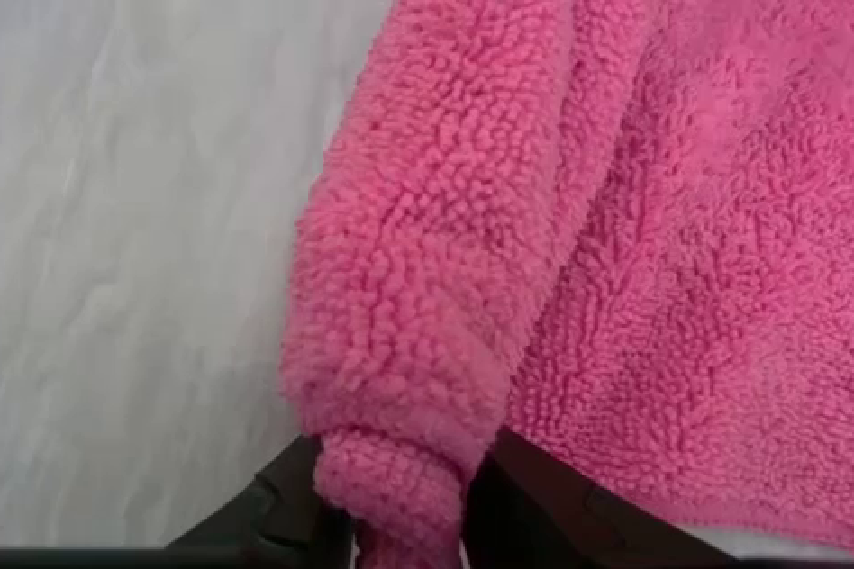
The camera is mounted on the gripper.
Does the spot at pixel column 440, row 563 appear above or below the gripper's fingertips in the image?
below
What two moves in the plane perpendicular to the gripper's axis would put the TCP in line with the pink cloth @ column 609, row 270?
right by 39 millimeters, then up by 26 millimeters
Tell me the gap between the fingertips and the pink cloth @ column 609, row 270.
49 millimeters
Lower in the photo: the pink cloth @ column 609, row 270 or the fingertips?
the fingertips
